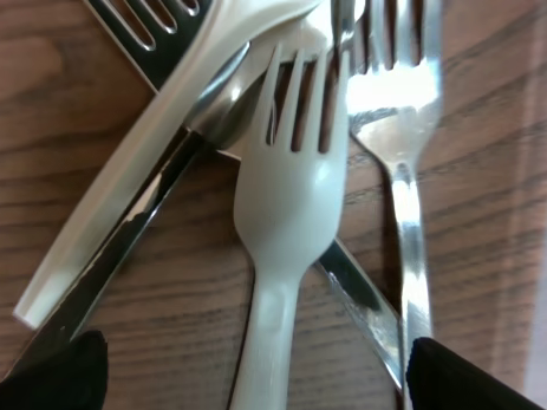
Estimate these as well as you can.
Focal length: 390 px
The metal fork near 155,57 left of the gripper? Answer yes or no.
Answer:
yes
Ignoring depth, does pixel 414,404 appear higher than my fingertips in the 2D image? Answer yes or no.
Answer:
no
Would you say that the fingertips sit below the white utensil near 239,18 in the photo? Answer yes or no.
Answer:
yes
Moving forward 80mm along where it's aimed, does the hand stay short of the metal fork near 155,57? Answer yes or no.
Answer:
no
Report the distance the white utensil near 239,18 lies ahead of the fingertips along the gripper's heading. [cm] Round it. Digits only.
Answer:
3
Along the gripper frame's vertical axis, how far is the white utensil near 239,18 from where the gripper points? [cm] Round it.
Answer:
up by 7
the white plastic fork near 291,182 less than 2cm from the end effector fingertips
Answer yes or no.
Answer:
no
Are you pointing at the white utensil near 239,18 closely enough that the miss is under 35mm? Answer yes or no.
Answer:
no
